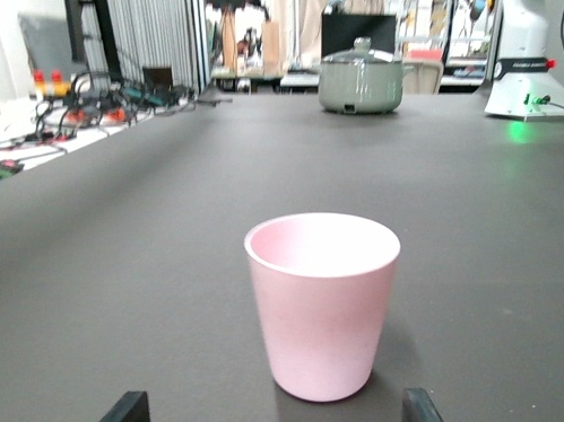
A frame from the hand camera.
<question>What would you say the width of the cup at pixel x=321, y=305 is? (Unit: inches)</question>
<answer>Looks like 2.5 in.</answer>
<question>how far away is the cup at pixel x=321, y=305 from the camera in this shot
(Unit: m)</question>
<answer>Somewhere near 0.192 m.</answer>
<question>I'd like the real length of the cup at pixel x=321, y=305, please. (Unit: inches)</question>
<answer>I make the cup at pixel x=321, y=305 about 4.0 in.</answer>
